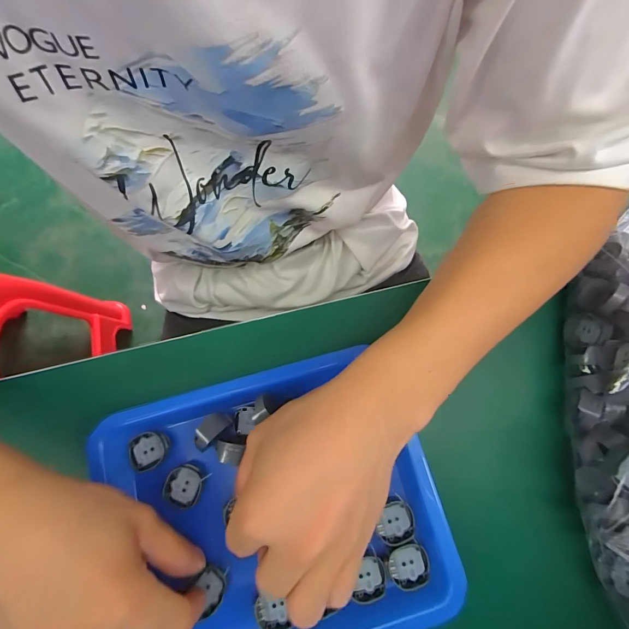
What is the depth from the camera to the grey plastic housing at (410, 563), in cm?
23.0
